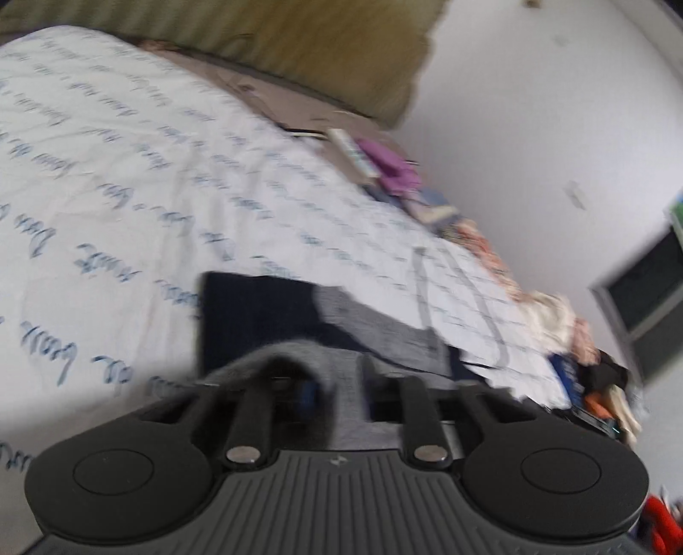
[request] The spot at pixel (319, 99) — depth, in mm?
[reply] I'd say 1032 millimeters.
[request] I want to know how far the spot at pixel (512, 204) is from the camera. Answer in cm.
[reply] Depth: 175.5 centimeters.
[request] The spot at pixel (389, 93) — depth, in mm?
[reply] 1423 millimeters or so.
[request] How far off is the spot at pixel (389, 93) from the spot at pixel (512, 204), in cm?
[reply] 101.5 centimeters or so.
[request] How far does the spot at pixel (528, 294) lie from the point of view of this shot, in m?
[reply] Close to 0.947 meters.
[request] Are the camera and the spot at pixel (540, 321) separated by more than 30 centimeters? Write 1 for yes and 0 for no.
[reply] 1
